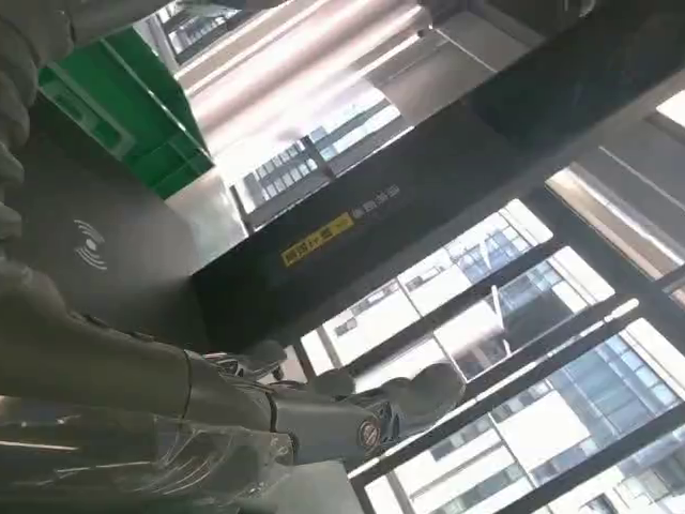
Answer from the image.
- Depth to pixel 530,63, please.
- Around 55.7 centimeters.
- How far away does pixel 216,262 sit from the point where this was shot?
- Roughly 58.5 centimeters from the viewpoint.
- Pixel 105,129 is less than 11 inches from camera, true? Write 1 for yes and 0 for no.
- 0
